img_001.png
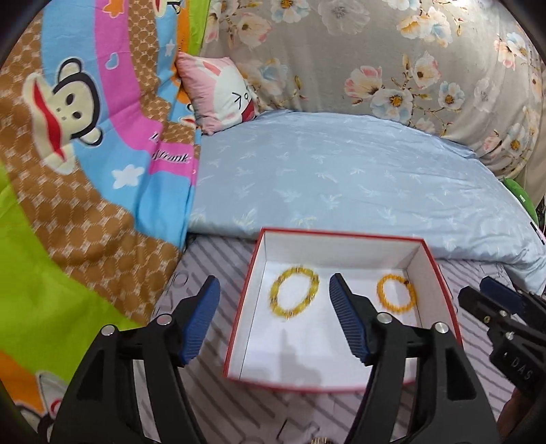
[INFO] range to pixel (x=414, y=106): 0.738 m
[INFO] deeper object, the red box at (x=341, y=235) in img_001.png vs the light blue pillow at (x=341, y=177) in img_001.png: the light blue pillow
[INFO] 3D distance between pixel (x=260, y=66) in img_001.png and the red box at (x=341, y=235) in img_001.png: 0.906 m
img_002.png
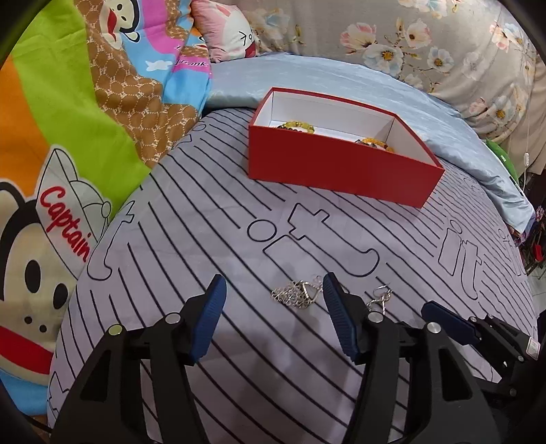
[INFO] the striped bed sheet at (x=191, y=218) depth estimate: 0.187 m
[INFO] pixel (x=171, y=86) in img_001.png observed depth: 0.530 m
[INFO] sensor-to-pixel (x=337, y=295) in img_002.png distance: 0.095 m
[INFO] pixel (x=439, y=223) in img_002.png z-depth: 0.213 m
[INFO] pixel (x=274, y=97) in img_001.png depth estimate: 0.882 m
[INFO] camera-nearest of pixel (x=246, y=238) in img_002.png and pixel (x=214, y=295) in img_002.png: pixel (x=214, y=295) in img_002.png
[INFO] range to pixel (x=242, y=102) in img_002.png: 0.354 m
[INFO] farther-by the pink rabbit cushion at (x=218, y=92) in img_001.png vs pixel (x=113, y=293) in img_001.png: 0.421 m
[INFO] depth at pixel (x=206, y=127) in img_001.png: 0.671 m
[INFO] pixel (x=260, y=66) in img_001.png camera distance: 0.776 m
